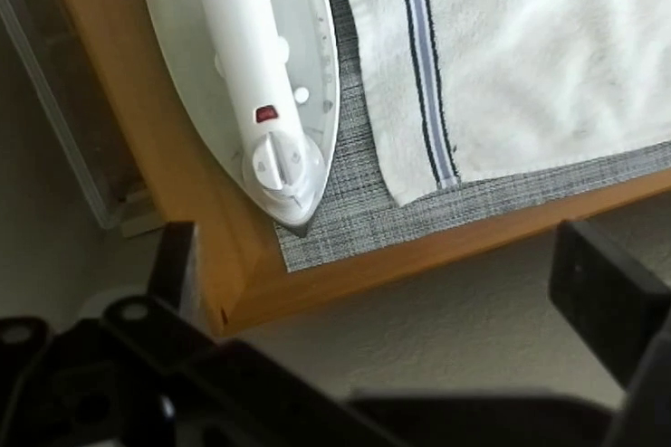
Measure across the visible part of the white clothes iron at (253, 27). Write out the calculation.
Physical size: about 10.7 cm
Endpoints: (163, 55), (328, 4)
Apparent size = sqrt((328 - 163)^2 + (55 - 4)^2) = 173 px
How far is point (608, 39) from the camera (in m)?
0.454
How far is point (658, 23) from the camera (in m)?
0.452
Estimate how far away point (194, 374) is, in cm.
9.1
